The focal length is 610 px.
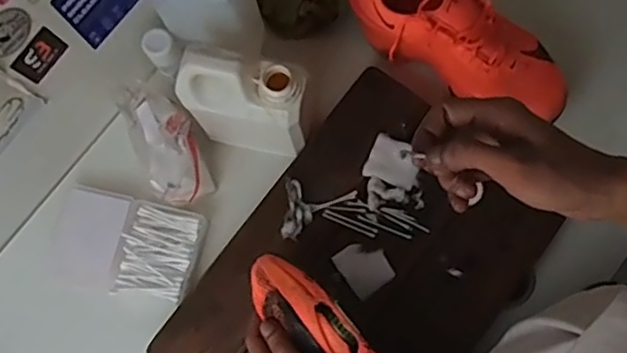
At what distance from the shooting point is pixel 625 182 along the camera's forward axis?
37.9cm

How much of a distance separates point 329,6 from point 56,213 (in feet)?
1.359

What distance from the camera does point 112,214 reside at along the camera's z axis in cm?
75.6

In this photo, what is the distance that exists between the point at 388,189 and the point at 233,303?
0.706 ft

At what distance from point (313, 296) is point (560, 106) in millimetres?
364

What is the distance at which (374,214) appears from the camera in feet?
2.241

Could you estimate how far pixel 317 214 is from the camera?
2.255ft

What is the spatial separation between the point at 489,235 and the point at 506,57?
200 millimetres

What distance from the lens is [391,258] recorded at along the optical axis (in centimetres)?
67.2

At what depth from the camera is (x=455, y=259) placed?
0.664 m

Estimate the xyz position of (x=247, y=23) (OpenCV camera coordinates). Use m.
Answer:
(-0.068, -0.162, 0.670)

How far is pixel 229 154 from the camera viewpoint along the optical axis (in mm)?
751

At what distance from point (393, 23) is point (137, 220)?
36.7 centimetres

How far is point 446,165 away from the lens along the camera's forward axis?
41.5cm

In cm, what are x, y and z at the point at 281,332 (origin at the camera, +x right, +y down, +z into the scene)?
(-2.9, 14.8, 57.5)

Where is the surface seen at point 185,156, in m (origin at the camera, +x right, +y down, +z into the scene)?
(-0.138, -0.020, 0.682)

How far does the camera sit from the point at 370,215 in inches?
26.94

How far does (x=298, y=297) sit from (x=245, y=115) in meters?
0.196
